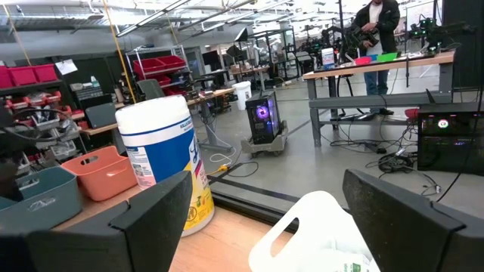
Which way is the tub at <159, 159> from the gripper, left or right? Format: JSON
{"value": "left"}
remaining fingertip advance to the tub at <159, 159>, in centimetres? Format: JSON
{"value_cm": 20.6}
